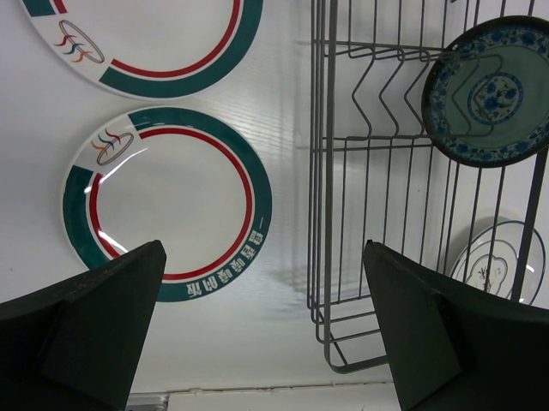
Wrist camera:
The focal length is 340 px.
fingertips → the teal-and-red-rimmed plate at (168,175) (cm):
22.3
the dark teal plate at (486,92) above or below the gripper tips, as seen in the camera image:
above
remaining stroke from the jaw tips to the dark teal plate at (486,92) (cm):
24.5
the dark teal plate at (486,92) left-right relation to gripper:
right
